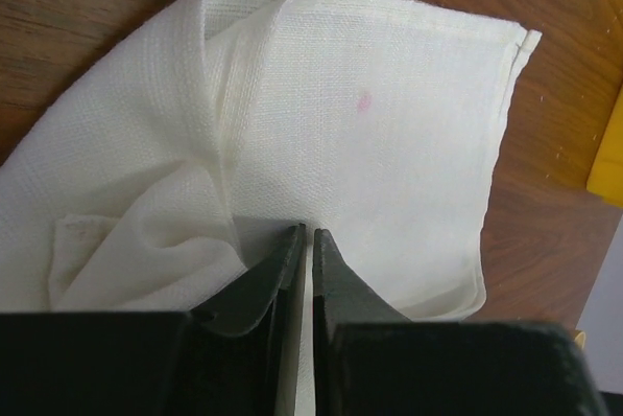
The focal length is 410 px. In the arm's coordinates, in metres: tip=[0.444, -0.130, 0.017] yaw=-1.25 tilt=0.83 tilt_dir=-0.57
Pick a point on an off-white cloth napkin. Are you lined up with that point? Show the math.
Off-white cloth napkin: pixel (286, 97)
Where the gripper would land if lowered straight down: (308, 235)
Error right in the image ≈ -0.007 m
Error up in the image ≈ 0.051 m
Image right, in the arm's axes = (cos(yaw), sin(yaw)) = (cos(-1.25), sin(-1.25)) = (0.315, -0.949)
Image up, in the arm's axes = (-sin(yaw), cos(yaw)) = (0.949, 0.315)
Move = error right × image right + error up × image up = -0.007 × (0.315, -0.949) + 0.051 × (0.949, 0.315) = (0.046, 0.023) m
Target = tip + move = (0.444, -0.130) + (0.046, 0.023) = (0.490, -0.107) m
Length of the move = √(0.046² + 0.023²) = 0.051 m
Lined up (within 0.02 m)? 0.051 ≥ 0.02, so no
